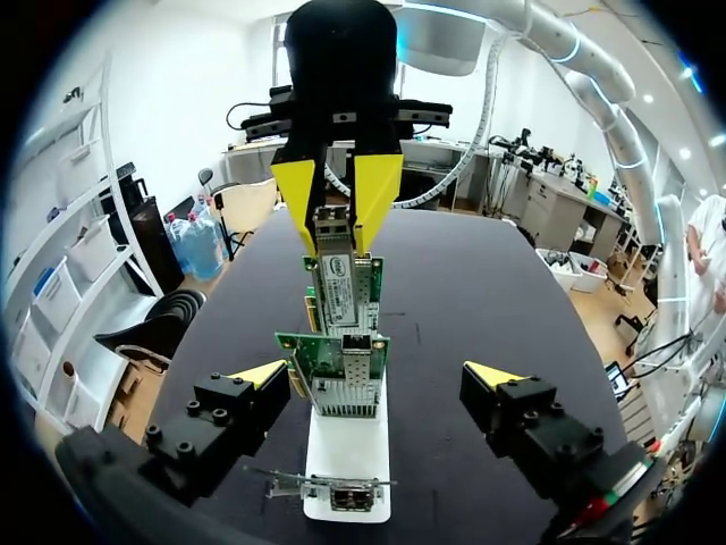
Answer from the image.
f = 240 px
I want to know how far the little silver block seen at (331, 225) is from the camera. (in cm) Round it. 12 cm
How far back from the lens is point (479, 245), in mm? 503 mm
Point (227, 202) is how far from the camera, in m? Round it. 1.12 m
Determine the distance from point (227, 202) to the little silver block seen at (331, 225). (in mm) 1346 mm
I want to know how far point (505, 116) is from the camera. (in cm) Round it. 208 cm
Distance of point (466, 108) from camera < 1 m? no
